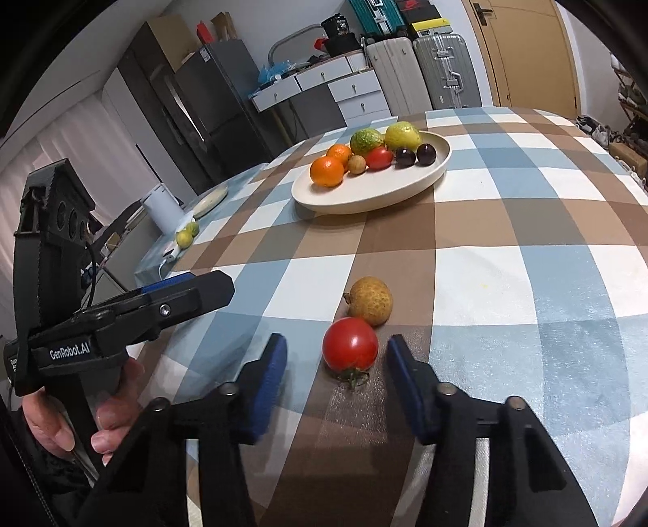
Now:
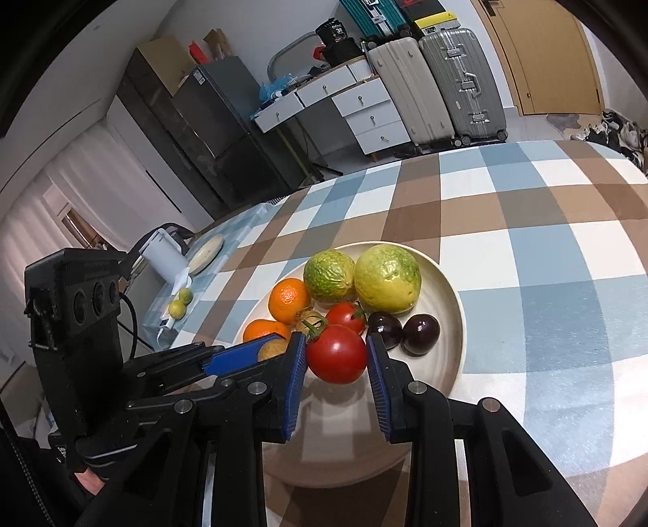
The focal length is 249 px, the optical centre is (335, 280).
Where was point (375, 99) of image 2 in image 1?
[367, 88]
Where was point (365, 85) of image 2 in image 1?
[359, 76]
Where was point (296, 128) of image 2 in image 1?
[288, 112]
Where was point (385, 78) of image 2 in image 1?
[379, 70]
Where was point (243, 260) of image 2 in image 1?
[272, 172]
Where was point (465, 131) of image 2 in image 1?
hidden
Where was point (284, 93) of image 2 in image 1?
[283, 77]
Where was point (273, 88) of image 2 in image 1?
[272, 72]
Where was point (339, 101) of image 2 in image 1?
[334, 88]
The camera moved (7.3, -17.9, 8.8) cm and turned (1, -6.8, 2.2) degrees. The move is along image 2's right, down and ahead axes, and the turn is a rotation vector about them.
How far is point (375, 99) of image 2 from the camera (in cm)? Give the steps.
Match in image 1: (367, 88)
Lens distortion: too large to triangulate
Depth by eye ≈ 117.8 cm
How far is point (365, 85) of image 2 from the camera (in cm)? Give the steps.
Match in image 1: (359, 76)
Lens distortion: too large to triangulate
Depth by eye ≈ 112.1 cm
